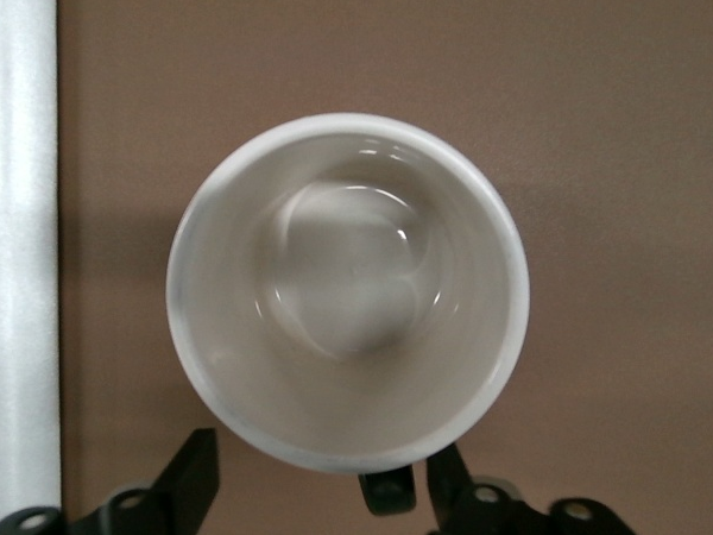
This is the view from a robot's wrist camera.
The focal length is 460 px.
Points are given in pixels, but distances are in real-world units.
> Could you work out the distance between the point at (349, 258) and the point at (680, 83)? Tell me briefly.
It comes to 15.3 cm.
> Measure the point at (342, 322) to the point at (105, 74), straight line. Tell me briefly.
Roughly 14.9 cm.
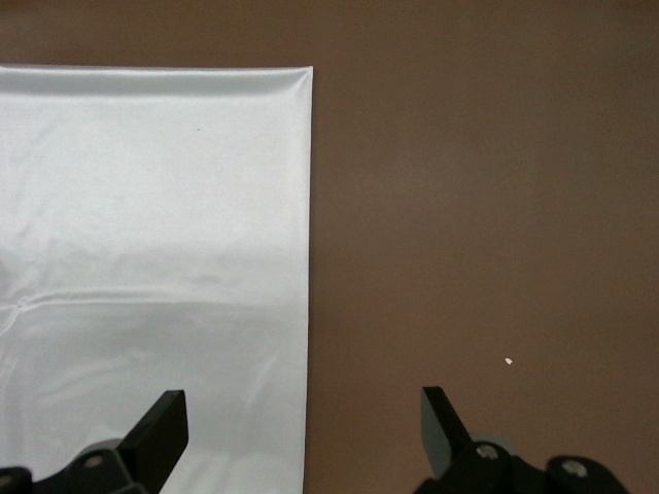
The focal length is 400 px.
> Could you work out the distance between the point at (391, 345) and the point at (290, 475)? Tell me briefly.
It comes to 24.7 cm.
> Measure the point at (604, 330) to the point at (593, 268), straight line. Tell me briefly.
Roughly 9.3 cm.
